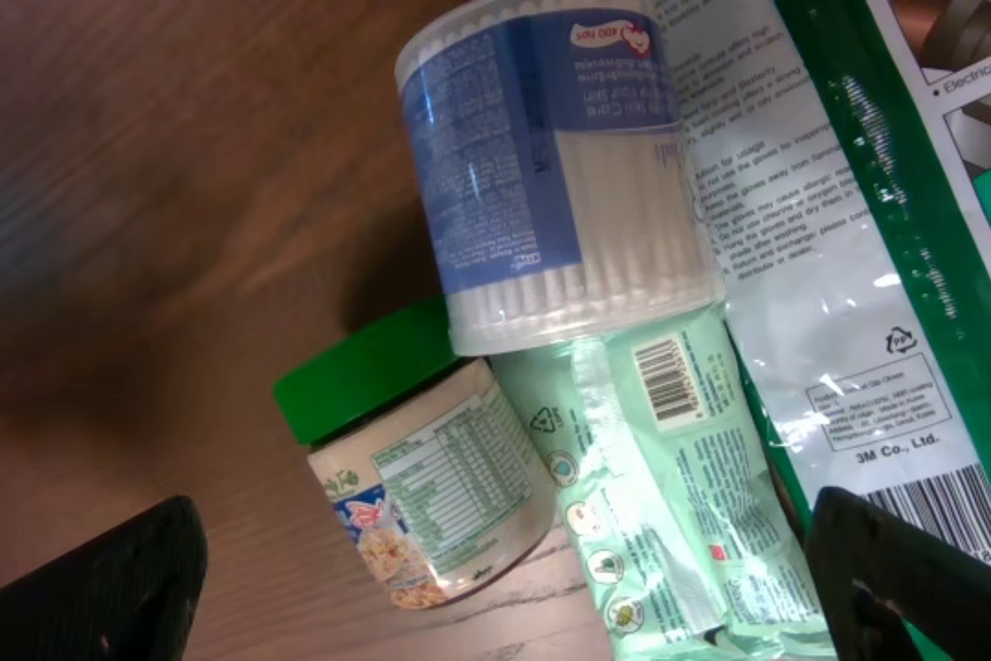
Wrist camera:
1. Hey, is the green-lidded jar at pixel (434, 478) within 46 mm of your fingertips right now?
No
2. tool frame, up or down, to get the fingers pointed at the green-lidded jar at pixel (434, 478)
Down
